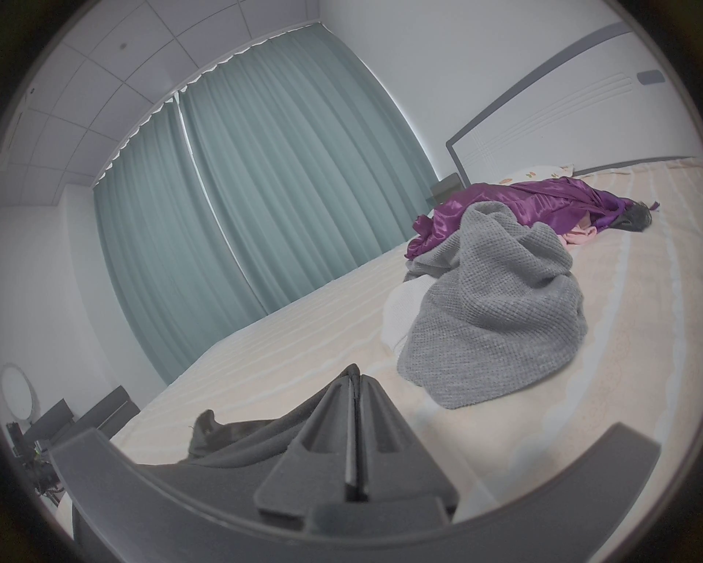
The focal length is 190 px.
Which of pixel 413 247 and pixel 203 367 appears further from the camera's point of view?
pixel 203 367

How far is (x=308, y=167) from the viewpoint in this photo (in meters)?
1.227

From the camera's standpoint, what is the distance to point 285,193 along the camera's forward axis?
4.085 ft

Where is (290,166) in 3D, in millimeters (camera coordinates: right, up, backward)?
(-439, 830, -1213)

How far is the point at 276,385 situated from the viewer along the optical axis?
0.264 metres

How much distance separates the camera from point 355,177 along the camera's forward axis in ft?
4.198

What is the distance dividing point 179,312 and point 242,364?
4.994 ft

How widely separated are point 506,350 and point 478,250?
78mm

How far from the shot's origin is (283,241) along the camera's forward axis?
130.0 cm

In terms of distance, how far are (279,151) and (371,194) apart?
75.9 centimetres

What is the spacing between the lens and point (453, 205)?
0.786 feet

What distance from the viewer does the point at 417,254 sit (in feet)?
0.977

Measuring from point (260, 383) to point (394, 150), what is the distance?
5.356ft

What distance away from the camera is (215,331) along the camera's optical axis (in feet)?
4.459

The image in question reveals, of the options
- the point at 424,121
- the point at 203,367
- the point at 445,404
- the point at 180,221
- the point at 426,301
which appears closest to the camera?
the point at 445,404

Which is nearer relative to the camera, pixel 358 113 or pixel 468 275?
pixel 468 275

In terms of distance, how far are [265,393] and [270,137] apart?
5.327 feet

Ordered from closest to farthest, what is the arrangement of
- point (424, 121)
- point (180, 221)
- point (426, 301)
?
point (426, 301) < point (424, 121) < point (180, 221)

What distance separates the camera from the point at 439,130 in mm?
997

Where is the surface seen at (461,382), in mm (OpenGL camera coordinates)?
(79, -72, -115)

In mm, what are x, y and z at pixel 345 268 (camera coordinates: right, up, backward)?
(-40, 96, -1362)

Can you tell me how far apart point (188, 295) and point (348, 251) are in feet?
4.598

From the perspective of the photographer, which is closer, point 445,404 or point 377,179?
point 445,404
